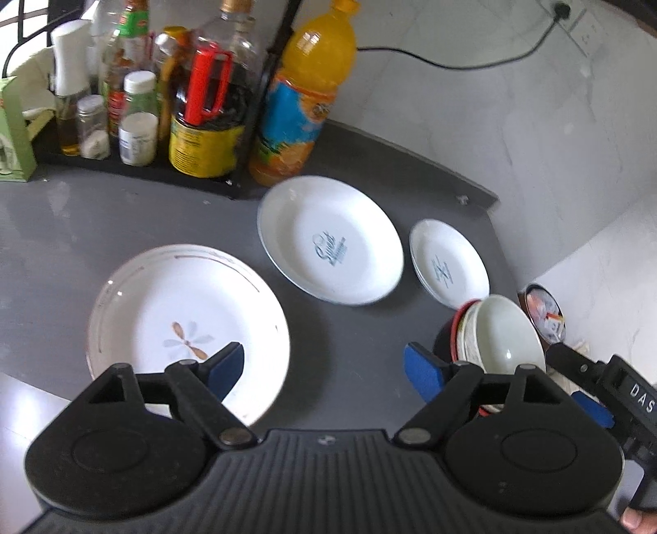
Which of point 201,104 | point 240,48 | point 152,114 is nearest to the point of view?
point 240,48

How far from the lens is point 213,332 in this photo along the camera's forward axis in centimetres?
29.5

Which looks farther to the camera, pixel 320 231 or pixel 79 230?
pixel 320 231

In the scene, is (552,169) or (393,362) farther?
(552,169)

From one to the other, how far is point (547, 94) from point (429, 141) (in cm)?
28.9

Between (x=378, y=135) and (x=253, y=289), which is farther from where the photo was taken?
(x=378, y=135)

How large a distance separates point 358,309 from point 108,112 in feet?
1.46

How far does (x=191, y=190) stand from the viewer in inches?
14.86

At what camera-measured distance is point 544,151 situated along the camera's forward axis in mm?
528

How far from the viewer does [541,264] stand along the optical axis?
3.065 feet

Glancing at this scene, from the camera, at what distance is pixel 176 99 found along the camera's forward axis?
0.958ft

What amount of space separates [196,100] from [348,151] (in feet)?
1.12

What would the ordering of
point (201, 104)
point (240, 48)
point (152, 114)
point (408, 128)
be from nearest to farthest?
point (240, 48)
point (201, 104)
point (152, 114)
point (408, 128)

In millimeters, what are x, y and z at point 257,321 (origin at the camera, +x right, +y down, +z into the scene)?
(-70, 47, 310)

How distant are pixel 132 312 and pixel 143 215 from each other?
5.38 inches

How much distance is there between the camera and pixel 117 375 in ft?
0.26

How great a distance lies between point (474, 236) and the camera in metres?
0.60

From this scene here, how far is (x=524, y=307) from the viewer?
783mm

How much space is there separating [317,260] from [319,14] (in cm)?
37.9

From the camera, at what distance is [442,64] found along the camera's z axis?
400mm

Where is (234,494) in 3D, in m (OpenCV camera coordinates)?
(-0.016, 0.038, 0.041)

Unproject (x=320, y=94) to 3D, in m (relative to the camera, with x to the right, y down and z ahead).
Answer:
(-0.005, -0.209, 0.309)
